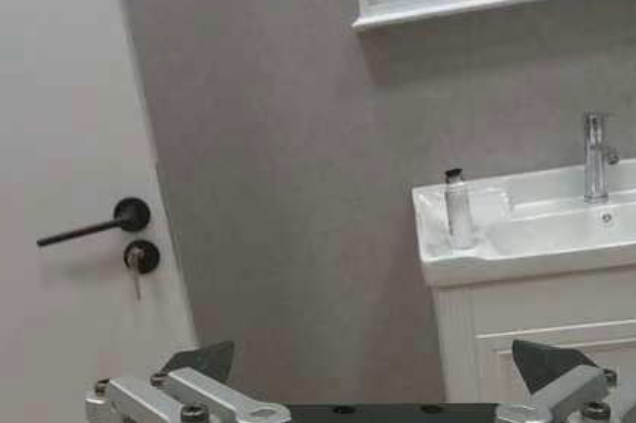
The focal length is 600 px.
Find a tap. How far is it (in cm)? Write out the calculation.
Pixel: (600, 154)
Edge pixels: (601, 113), (601, 201)
Span in pixels = 201 - 113 = 88 px
Real span ≈ 19.2 cm
Depth = focal length · real span / span in pixels = 600 · 19.2 / 88 = 130.9 cm
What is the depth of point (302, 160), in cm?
141.6
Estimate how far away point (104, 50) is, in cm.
83.6
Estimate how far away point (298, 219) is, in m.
1.45
